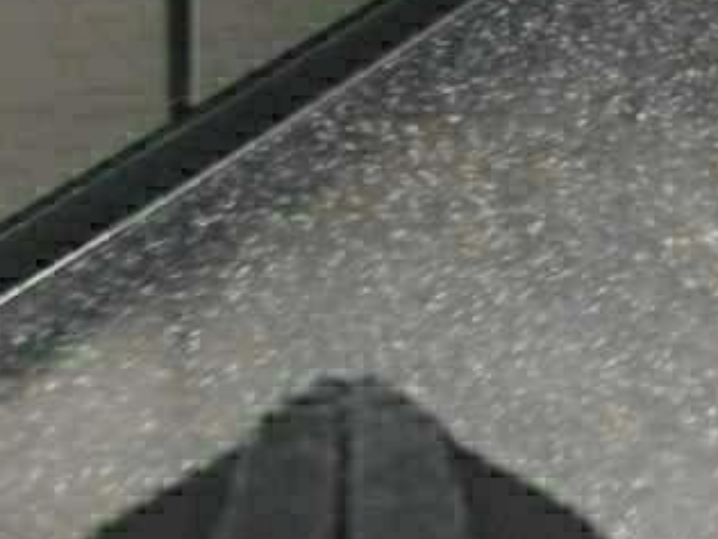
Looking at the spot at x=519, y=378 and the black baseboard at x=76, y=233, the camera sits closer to the spot at x=519, y=378.
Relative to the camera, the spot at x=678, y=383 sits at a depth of 1.24 m.
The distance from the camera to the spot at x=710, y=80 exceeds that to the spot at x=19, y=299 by 0.20 m.
